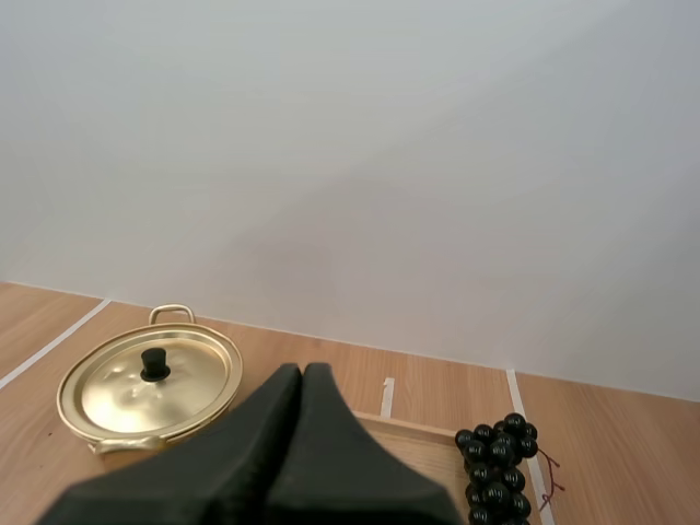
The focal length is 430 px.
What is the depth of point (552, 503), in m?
0.417
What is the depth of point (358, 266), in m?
0.561
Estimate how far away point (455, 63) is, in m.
0.430
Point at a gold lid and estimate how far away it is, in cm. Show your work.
Location: (159, 382)
Edge pixels: (79, 435), (225, 336)
Apparent size = √((225 − 79)² + (435 − 336)²) = 176 px
Actual size ≈ 16.8 cm
Distance from the camera = focal length × actual size ÷ apparent size = 430 × 16.8 ÷ 176 = 41.0 cm
